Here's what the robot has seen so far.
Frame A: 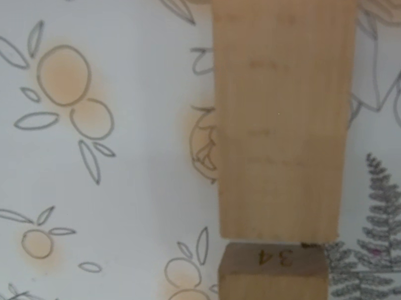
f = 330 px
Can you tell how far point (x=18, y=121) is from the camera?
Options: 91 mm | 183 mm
91 mm
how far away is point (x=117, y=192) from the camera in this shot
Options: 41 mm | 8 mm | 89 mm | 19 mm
89 mm
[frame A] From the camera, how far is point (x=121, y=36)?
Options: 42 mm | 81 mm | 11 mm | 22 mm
81 mm
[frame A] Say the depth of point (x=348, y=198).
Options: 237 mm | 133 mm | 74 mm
74 mm
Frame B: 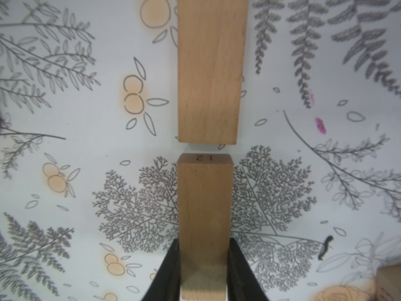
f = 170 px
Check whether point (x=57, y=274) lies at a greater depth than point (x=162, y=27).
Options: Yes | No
Yes
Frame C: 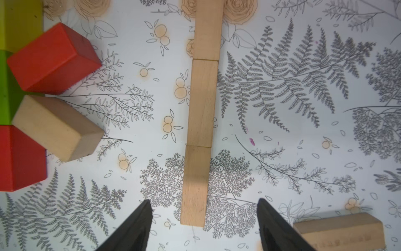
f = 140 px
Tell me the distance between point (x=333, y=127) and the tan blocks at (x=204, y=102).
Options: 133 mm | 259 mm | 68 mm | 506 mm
133 mm
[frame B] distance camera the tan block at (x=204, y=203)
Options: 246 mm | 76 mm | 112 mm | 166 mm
76 mm
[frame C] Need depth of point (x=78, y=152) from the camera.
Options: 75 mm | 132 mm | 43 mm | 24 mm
132 mm
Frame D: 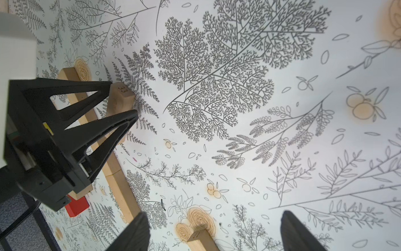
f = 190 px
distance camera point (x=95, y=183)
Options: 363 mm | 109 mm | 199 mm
363 mm
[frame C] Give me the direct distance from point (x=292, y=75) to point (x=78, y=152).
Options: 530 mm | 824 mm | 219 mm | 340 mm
219 mm
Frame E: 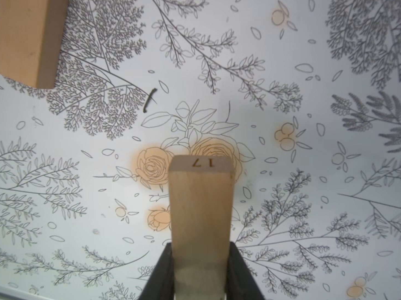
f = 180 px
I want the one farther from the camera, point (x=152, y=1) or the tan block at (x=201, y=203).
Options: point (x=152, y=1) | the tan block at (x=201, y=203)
point (x=152, y=1)
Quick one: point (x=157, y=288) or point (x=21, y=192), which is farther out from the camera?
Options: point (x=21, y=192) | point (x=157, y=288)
point (x=21, y=192)
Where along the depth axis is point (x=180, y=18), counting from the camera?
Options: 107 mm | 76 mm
107 mm
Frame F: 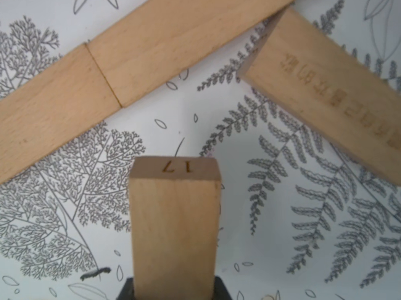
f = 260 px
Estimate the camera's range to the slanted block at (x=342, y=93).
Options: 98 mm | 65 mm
98 mm
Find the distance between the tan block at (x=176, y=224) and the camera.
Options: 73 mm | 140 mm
73 mm
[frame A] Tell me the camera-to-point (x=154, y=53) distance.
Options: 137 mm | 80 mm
80 mm
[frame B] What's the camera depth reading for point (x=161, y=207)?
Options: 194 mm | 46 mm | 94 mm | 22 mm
94 mm
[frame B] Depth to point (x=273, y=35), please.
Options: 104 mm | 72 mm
72 mm
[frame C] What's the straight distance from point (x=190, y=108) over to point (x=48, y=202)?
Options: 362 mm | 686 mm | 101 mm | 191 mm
191 mm
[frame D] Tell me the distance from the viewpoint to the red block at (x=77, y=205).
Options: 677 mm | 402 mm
402 mm
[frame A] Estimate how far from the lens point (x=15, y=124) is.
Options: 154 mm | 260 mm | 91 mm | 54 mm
91 mm
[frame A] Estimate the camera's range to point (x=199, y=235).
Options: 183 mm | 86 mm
86 mm
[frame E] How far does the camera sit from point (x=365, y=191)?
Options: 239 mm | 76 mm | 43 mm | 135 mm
135 mm
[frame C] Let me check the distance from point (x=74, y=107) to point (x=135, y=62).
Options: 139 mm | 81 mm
81 mm
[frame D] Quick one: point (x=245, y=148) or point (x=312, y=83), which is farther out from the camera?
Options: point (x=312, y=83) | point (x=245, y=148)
point (x=245, y=148)
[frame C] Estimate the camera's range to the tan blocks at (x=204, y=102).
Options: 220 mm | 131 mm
131 mm
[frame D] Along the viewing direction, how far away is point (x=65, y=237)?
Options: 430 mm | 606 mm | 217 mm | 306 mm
606 mm
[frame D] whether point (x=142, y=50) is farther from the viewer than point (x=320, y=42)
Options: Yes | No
Yes
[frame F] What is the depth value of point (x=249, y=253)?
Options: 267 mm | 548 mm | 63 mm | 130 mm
130 mm
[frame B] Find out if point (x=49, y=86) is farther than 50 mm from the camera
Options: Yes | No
Yes
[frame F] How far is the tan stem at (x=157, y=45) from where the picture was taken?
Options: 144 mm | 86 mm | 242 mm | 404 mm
86 mm
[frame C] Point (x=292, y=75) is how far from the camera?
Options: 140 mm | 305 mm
140 mm
